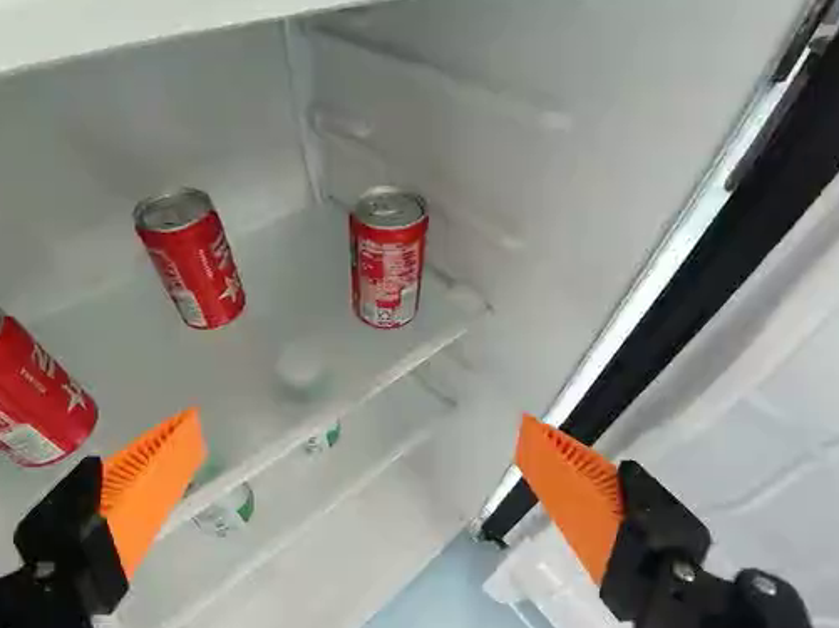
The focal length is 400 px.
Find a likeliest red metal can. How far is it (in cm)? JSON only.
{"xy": [387, 260], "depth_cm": 28.2}
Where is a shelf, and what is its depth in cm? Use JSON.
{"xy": [273, 317], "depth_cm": 35.7}
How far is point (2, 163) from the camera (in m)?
0.294
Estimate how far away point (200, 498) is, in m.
0.255
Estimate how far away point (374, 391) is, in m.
0.306
